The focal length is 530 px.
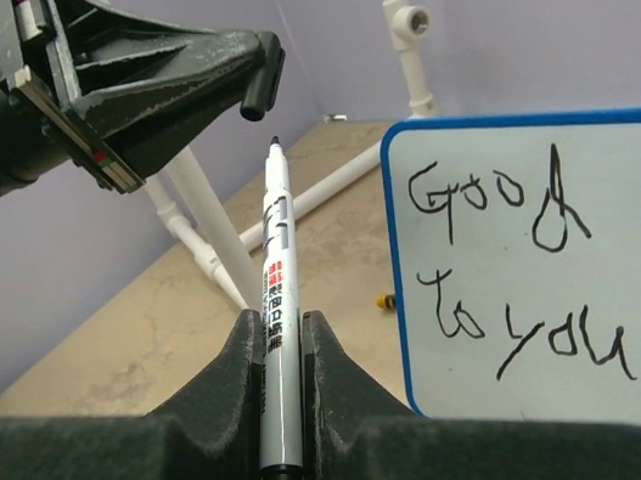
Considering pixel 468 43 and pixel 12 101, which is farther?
pixel 468 43

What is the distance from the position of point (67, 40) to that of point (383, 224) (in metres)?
0.439

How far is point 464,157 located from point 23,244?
0.631 m

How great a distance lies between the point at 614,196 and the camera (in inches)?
9.39

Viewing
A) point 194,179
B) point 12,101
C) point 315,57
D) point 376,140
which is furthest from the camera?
point 315,57

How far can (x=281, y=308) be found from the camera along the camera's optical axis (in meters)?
0.138

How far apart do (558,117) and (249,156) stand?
71.4cm

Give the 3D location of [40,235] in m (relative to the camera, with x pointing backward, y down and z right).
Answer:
(-0.706, -0.007, -0.387)

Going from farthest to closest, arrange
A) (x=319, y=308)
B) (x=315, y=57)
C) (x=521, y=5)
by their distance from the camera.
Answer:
(x=315, y=57)
(x=521, y=5)
(x=319, y=308)

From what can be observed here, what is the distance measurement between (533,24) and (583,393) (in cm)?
52.9

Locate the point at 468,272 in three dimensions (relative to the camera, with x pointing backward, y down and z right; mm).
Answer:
(-306, 19, 84)

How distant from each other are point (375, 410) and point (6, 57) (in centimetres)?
22.3

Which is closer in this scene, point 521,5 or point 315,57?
point 521,5

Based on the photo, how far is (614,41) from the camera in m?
0.618

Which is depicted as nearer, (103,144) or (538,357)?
(103,144)

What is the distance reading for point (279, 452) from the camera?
0.097 meters

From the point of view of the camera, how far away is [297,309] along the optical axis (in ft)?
0.460

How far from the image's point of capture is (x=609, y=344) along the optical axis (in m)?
0.261

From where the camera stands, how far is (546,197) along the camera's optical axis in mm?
260

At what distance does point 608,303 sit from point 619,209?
4.7cm

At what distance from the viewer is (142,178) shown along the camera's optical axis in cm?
25.9

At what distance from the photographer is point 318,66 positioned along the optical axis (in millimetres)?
947

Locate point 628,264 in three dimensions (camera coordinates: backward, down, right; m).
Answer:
(-0.243, 0.011, 0.138)
